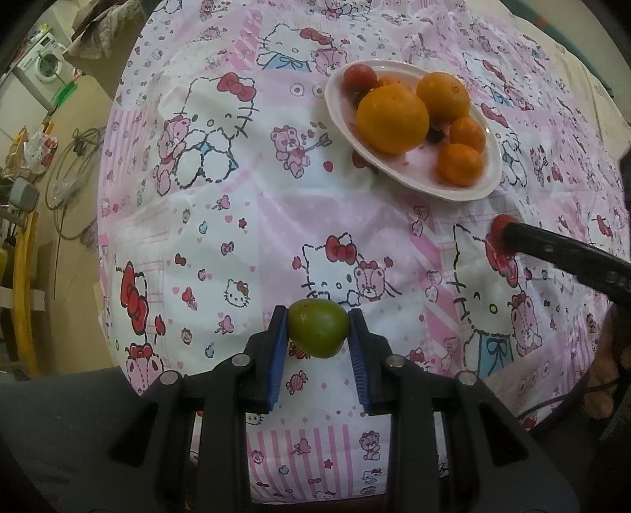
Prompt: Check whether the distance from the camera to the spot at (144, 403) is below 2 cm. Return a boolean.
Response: False

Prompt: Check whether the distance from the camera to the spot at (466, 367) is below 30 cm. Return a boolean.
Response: True

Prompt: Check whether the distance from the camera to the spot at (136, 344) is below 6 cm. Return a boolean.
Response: False

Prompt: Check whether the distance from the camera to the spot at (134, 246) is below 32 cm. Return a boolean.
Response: True

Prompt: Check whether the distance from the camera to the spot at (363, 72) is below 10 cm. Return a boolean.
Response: False

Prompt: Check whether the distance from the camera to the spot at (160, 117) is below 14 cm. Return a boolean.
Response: False

